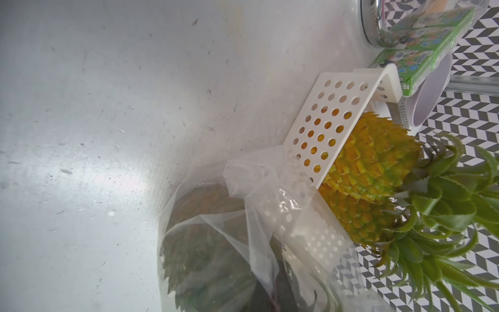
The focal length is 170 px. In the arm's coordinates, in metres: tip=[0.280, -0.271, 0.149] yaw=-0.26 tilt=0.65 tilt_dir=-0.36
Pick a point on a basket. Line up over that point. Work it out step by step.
Basket: at (323, 121)
Where the gripper would land: (188, 167)
Error right in the picture ≈ 0.143 m
Error up in the picture ≈ 0.030 m
Picture right, in the arm's axes = (cos(yaw), sin(yaw)) = (cos(-0.26), sin(-0.26)) = (0.966, -0.257)
Picture up, in the arm's axes = (-sin(yaw), cos(yaw)) = (0.257, 0.966)
Move = error right × picture right + error up × picture up = 0.143 × (0.966, -0.257) + 0.030 × (0.257, 0.966) = (0.146, -0.008) m
New position = tip + move = (0.280, -0.271) + (0.146, -0.008) = (0.426, -0.279) m
Length of the move = √(0.146² + (-0.008)²) = 0.146 m
Lined up already (within 0.02 m)? 0.146 ≥ 0.02, so no
